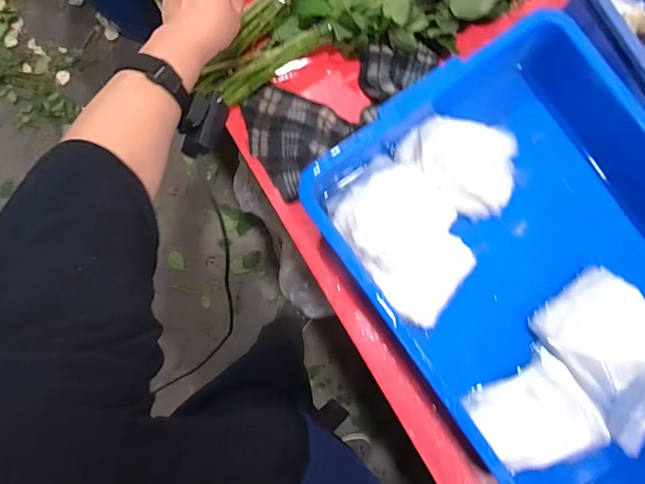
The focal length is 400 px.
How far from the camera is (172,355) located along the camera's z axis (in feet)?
4.50

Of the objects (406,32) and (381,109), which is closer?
(381,109)

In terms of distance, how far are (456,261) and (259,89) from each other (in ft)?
1.24

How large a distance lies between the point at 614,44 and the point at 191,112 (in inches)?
19.48

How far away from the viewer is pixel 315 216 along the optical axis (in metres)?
0.49

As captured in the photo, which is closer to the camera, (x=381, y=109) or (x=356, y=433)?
(x=381, y=109)

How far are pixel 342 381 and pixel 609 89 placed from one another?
1.14 metres

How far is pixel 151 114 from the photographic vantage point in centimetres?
35.0

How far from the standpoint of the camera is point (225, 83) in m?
0.58

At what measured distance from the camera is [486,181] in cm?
55.1

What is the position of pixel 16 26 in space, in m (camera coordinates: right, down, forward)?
(-1.120, -0.786, 1.495)

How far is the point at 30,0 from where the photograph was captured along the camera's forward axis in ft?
4.93

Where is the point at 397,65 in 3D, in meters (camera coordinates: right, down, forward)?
(0.115, -0.272, 0.618)

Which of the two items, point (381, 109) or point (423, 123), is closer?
point (381, 109)

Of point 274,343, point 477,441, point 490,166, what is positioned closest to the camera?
point 477,441

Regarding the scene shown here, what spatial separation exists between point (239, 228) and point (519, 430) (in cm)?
108.7

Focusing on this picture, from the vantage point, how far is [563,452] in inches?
20.60

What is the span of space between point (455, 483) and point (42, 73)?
1823 millimetres

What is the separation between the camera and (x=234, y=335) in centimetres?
136.7

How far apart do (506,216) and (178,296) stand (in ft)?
3.71

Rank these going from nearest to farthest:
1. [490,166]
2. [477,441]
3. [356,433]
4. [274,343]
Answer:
1. [477,441]
2. [490,166]
3. [274,343]
4. [356,433]

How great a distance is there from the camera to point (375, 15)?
55.7cm

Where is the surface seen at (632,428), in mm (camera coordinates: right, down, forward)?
(394, 237, 488)
